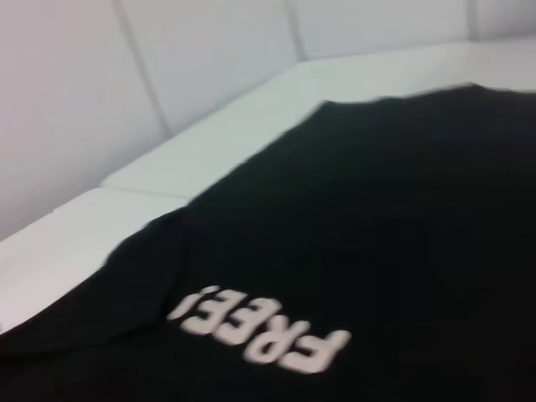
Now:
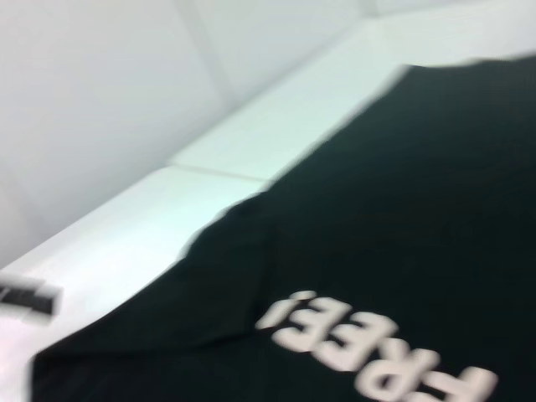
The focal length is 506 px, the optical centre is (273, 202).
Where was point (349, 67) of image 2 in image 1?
[273, 102]
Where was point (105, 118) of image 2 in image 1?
[38, 142]
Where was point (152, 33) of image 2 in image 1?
[87, 65]
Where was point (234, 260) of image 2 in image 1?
[152, 264]
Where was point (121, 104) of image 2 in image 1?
[55, 129]
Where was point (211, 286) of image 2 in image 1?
[129, 287]
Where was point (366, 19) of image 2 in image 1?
[292, 61]
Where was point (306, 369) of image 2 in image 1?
[204, 345]
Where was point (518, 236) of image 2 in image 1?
[386, 234]
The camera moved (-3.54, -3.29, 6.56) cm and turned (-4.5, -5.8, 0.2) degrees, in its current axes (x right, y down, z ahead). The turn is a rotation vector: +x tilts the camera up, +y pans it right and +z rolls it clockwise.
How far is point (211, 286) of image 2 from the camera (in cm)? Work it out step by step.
Same point in image 1: (129, 287)
Lens distortion: small
Without the rotation = (129, 287) rotated by (4.5, 5.8, -0.2) degrees = (184, 245)
Parallax in y = 245 − 286 = -41 px
Pixels from centre = 245 − 202 = 43 px
Depth = (focal length × move down − pixels from centre × move ahead) ÷ parallax = (506 × (-3.29) − 43 × 6.56) ÷ (-41) = (-1664.74 − 282.08) ÷ (-41) = -1946.82 ÷ (-41) = 47.5 cm
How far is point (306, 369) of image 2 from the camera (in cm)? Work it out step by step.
Same point in image 1: (204, 345)
Lens distortion: small
Without the rotation = (204, 345) rotated by (4.5, 5.8, -0.2) degrees = (257, 302)
Parallax in y = 302 − 369 = -67 px
Pixels from centre = 302 − 202 = 100 px
Depth = (focal length × move down − pixels from centre × move ahead) ÷ parallax = (506 × (-3.29) − 100 × 6.56) ÷ (-67) = (-1664.74 − 656) ÷ (-67) = -2320.74 ÷ (-67) = 34.6 cm
